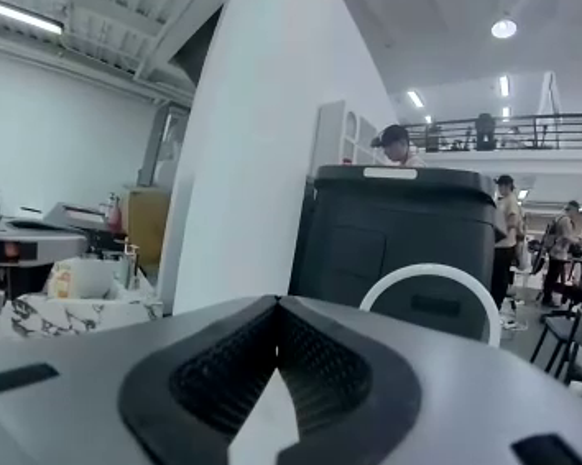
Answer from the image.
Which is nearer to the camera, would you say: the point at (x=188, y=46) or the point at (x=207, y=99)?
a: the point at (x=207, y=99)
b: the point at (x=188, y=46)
a
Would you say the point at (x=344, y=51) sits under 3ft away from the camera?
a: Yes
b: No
b
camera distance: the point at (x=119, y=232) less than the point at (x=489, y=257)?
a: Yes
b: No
b
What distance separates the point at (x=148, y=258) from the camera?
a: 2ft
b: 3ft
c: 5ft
c
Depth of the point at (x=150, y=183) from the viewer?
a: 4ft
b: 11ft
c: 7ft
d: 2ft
c
